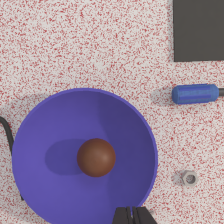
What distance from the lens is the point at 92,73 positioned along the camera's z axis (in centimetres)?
28.3

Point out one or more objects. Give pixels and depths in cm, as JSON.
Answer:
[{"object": "bowl", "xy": [58, 167], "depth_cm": 28.1}, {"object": "screwdriver", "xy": [212, 92], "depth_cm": 26.4}, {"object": "ball", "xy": [96, 157], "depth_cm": 24.1}, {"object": "tile", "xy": [208, 24], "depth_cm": 27.8}, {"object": "nut", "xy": [193, 180], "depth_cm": 28.0}]

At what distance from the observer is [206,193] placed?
0.285 metres

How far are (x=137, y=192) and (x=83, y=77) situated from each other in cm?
13.5

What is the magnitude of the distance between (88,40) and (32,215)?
0.205 m

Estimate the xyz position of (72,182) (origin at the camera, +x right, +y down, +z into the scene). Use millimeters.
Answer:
(-44, 78, 281)

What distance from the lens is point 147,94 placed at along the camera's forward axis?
0.284 meters

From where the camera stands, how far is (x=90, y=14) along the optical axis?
28.2cm

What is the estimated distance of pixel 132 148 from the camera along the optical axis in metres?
0.274

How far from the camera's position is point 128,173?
0.904ft

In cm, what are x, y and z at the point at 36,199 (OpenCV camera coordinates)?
(-7.7, 8.9, 25.7)

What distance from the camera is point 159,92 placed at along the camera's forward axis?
0.931ft

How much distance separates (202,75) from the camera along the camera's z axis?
0.930ft

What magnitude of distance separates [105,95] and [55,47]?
0.083m

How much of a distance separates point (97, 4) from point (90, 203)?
21.5 cm
